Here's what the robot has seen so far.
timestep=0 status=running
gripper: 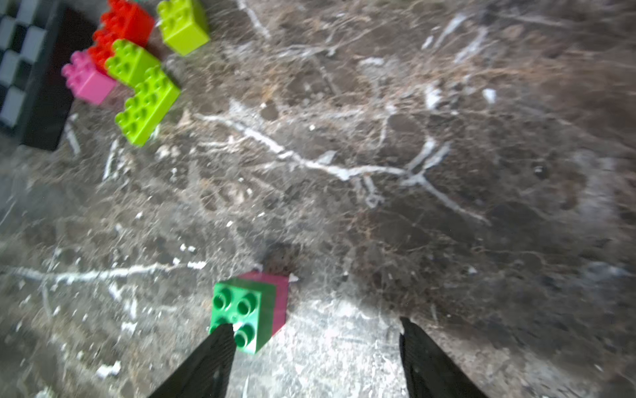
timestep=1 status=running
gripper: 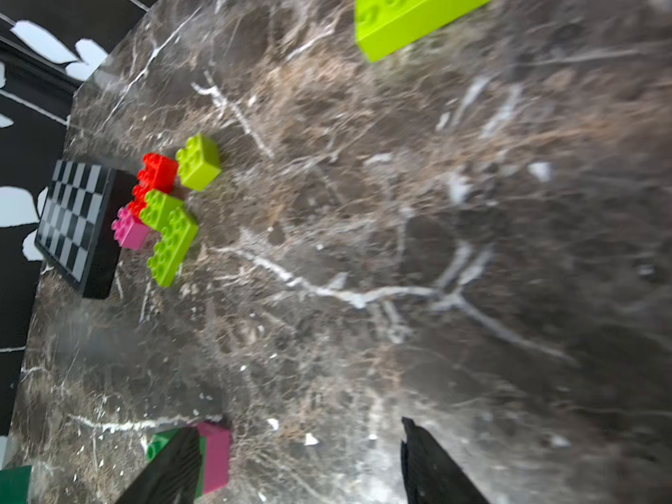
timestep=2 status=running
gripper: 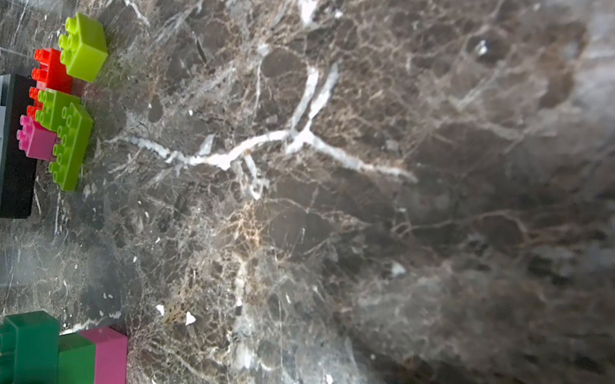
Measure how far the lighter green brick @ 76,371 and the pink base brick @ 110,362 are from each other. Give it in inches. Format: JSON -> {"value_in": 0.7}
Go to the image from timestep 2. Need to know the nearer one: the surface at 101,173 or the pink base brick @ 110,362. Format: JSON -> {"value": "pink base brick @ 110,362"}
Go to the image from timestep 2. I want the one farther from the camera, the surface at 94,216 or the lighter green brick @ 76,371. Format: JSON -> {"value": "surface at 94,216"}
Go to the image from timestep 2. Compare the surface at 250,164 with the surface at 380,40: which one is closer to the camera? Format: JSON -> {"value": "surface at 380,40"}
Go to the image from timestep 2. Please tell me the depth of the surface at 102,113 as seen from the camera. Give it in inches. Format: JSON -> {"value_in": 9.6}
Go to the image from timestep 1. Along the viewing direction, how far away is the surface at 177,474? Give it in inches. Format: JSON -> {"value_in": 2.9}
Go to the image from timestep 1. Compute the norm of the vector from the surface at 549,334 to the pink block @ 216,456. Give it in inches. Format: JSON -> {"value_in": 7.7}
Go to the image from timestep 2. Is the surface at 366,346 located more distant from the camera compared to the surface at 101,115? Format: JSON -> {"value": false}
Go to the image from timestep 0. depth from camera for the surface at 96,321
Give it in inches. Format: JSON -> {"value_in": 8.5}
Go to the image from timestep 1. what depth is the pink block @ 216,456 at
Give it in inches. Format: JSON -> {"value_in": 7.7}
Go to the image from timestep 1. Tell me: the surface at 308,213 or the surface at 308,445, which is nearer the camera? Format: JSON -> {"value": "surface at 308,445"}
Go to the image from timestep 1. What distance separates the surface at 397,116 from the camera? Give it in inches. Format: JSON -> {"value_in": 7.2}
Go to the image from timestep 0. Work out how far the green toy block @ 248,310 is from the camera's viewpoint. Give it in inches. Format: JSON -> {"value_in": 4.9}
